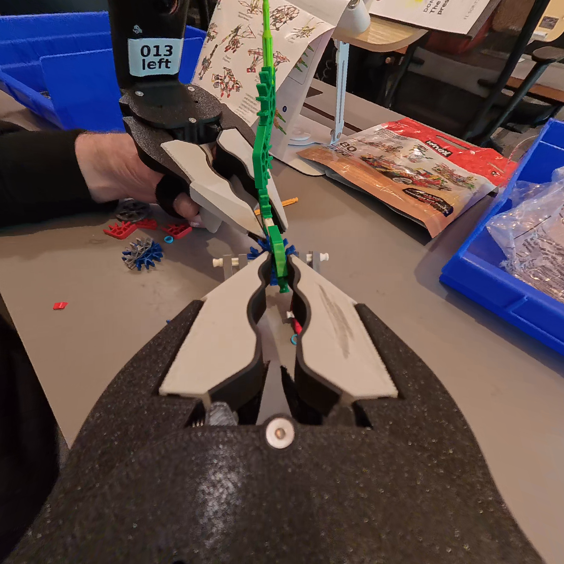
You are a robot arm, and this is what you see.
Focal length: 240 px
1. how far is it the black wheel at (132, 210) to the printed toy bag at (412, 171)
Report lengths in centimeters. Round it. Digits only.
42
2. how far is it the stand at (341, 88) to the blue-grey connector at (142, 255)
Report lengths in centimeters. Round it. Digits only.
35
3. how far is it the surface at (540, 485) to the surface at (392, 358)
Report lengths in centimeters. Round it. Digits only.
21
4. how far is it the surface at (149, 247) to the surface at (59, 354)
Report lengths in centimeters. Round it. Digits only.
12
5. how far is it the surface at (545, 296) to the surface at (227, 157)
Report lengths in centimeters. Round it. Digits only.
29
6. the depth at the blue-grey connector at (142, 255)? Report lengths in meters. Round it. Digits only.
0.24
